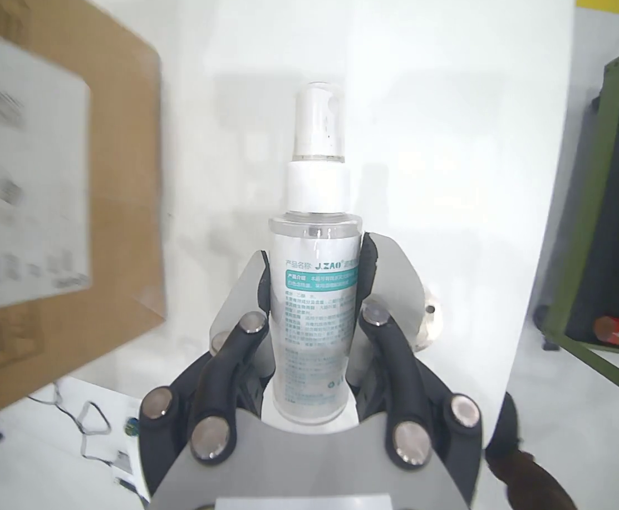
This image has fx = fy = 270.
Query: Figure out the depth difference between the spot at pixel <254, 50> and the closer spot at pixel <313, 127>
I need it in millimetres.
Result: 103 mm
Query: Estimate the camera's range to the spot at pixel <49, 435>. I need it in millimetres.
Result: 1166 mm
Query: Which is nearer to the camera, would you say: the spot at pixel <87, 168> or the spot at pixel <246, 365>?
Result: The spot at pixel <246, 365>
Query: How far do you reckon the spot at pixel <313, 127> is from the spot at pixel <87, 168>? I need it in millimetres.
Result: 159 mm
